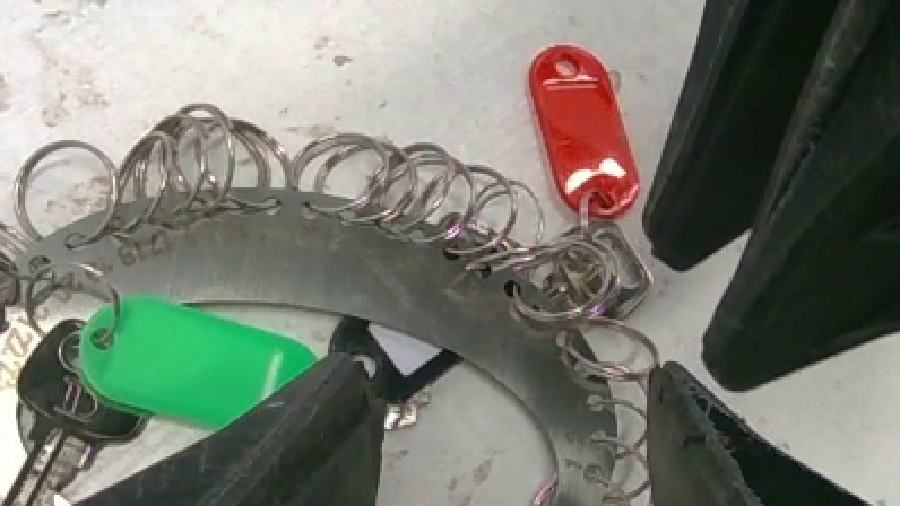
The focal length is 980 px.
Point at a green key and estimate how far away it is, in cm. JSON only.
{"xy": [182, 364], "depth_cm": 19.4}
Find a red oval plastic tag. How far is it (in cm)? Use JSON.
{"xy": [575, 100], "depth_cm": 25.1}
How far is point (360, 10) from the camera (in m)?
0.243
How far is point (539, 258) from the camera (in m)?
0.232
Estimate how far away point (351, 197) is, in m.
0.225
